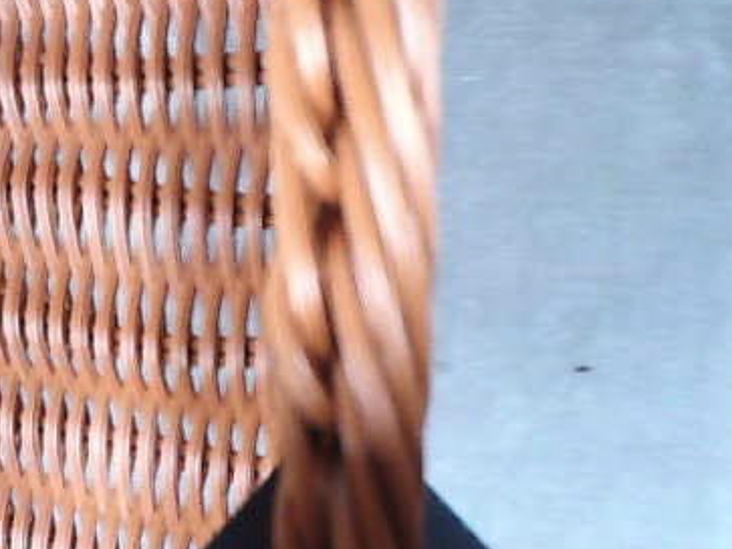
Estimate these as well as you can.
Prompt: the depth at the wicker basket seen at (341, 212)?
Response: 3 in.

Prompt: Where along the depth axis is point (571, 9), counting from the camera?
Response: 14 in.

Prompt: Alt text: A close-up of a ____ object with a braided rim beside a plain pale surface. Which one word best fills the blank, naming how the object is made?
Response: woven

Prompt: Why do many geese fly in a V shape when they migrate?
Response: Flying in a V helps them save energy by using the lift from the bird in front.

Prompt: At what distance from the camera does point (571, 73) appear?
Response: 14 in.

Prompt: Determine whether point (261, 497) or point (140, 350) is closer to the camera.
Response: Point (261, 497).

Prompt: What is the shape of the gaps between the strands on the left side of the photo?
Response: Narrow and elongated

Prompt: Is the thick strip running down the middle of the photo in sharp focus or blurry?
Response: Blurry

